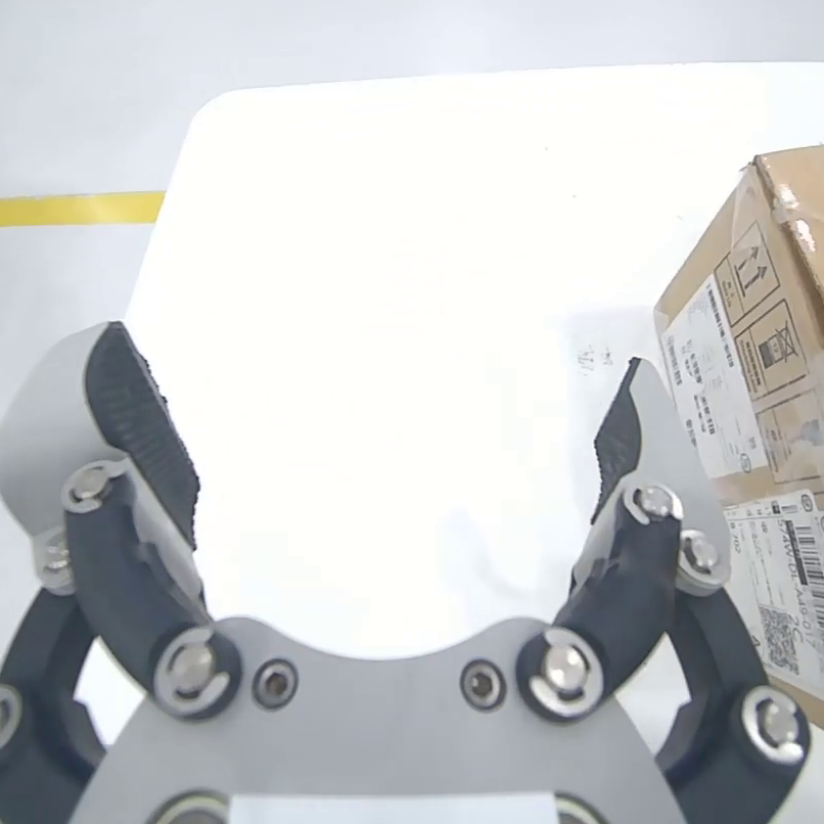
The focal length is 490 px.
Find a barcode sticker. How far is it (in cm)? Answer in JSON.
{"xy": [791, 588], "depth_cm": 19.9}
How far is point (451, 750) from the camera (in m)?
0.054
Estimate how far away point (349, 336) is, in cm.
39.5
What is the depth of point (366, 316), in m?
0.398
